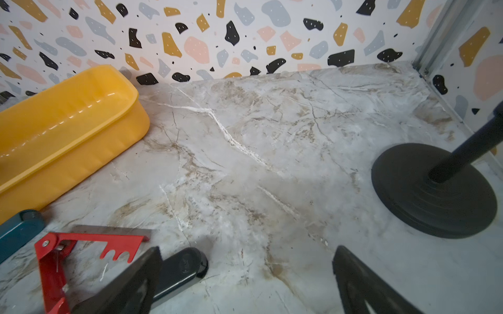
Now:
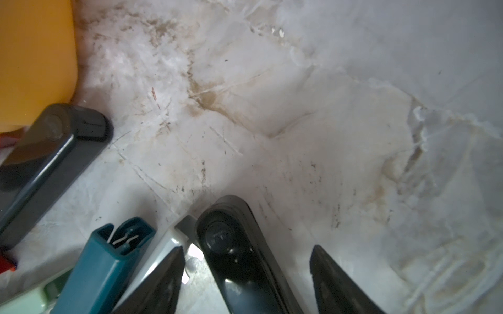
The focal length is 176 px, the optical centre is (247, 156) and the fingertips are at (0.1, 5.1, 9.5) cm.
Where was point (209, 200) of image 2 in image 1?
out of view
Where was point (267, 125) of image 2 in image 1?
[316, 305]
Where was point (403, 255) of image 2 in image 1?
out of view
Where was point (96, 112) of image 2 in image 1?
[203, 254]
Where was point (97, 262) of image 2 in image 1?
out of view
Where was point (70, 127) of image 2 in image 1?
[196, 266]
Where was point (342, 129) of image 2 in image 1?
out of view
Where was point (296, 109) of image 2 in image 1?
[337, 300]
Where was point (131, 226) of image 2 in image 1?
out of view
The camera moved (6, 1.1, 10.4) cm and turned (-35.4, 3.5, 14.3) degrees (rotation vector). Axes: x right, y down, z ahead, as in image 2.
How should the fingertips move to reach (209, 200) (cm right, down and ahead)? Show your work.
Same point in image 1: out of view, so can't triangulate
Estimated depth ≈ 12.6 cm
Right of the camera ≈ -2.7 cm
Down from the camera ≈ 3.0 cm
From the fingertips = (right, down, depth) − fingertips = (-2.7, 3.0, 12.6) − (0.1, 5.1, 9.5) = (-2.8, -2.1, 3.1) cm
Would the fingertips close on that exact spot? no
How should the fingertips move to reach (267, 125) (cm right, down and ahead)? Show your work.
Same point in image 1: (316, 305)
Lens distortion: small
Without the rotation = (316, 305) rotated by (35.4, -3.5, -14.3) degrees = (305, 156)
Shift in x = 305 − 267 = 38 px
Pixels from centre = 305 − 247 = 58 px
Depth = (focal length × move right − pixels from centre × move ahead) ÷ shift = (176 × 6 − 58 × 10.4) ÷ 38 = (1056 − 603.2) ÷ 38 = 452.8 ÷ 38 = 11.9 cm
Right of the camera ≈ 1.3 cm
Down from the camera ≈ -1.9 cm
From the fingertips = (right, down, depth) − fingertips = (1.3, -1.9, 11.9) − (0.1, 5.1, 9.5) = (1.2, -7.0, 2.4) cm
Would the fingertips close on that exact spot? no
